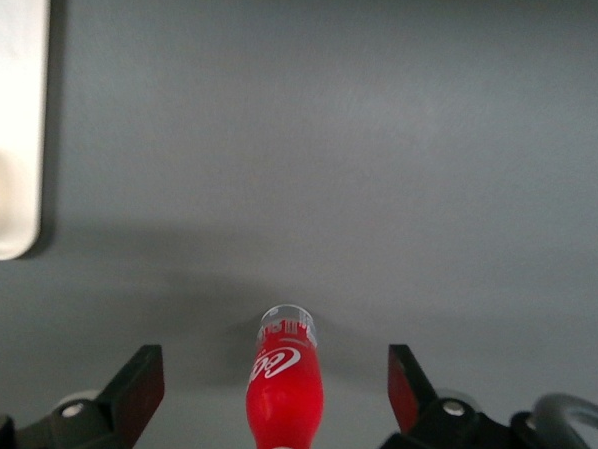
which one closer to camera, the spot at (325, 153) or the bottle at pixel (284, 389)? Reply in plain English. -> The bottle at pixel (284, 389) is closest.
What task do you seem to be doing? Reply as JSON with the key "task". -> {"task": "reaching to grasp the red bottle"}
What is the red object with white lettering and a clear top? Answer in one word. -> Bottle
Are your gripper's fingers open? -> Yes, the two fingers are spread apart.
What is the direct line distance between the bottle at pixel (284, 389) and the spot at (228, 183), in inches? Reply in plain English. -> Just about 6.7 inches.
